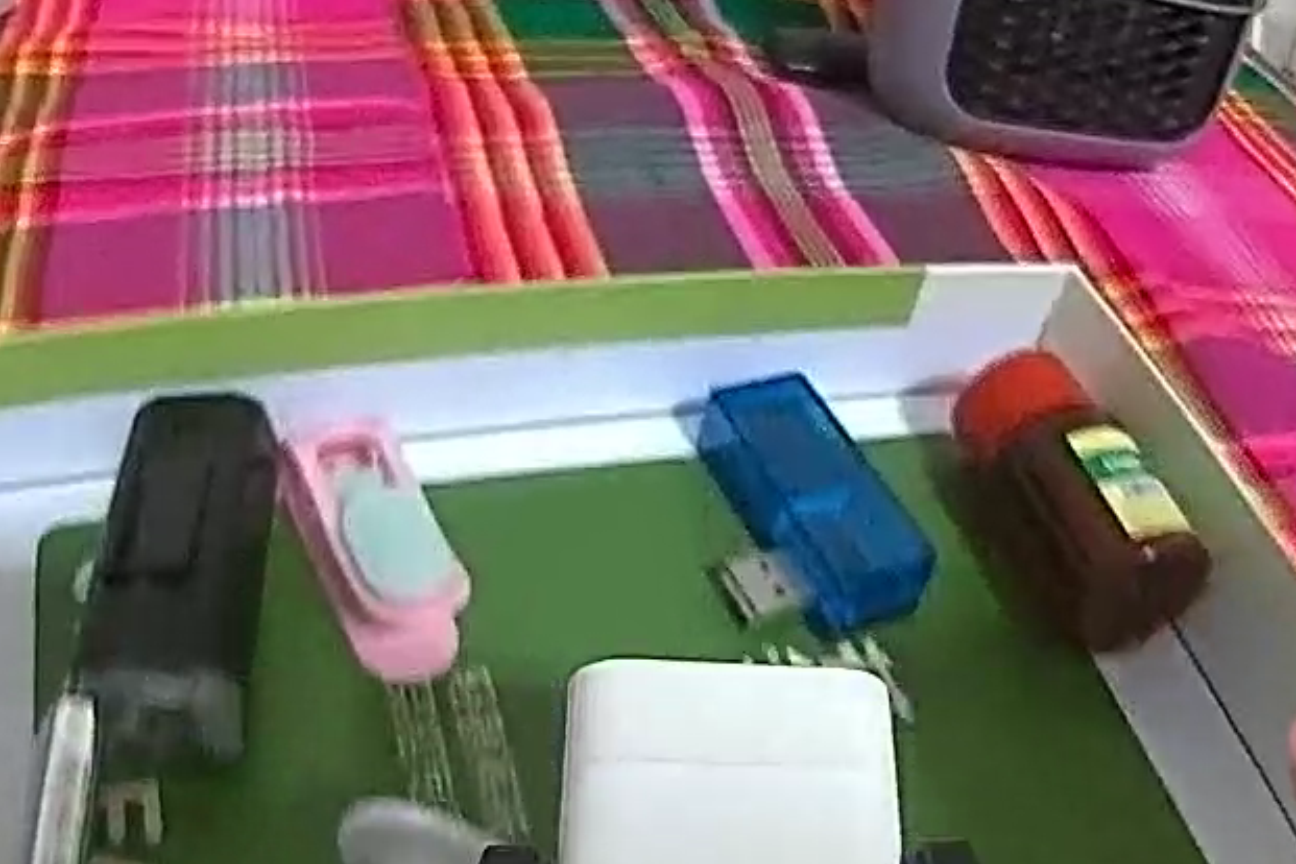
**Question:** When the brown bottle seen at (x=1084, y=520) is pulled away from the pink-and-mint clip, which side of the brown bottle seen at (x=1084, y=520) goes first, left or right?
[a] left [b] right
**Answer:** b

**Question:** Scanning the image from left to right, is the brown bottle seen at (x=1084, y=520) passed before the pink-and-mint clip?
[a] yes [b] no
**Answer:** b

